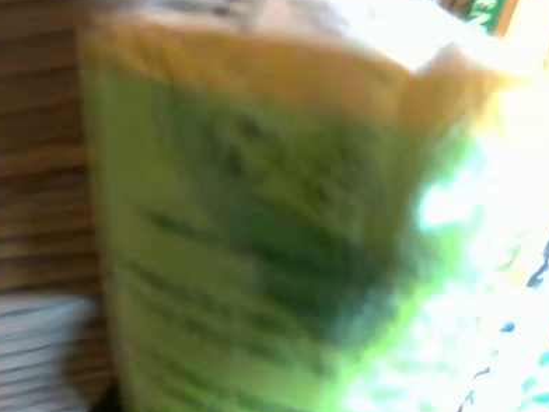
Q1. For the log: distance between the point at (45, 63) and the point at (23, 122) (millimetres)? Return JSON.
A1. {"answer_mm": 11}

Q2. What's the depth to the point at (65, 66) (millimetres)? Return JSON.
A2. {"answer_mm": 76}

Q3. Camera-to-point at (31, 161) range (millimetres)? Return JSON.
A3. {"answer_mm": 81}

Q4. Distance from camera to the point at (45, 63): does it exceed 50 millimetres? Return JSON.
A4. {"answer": true}

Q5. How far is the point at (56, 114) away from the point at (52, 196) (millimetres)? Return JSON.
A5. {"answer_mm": 17}

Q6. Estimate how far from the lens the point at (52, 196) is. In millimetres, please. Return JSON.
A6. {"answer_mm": 85}

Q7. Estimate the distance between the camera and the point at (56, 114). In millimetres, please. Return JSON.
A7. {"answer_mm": 79}

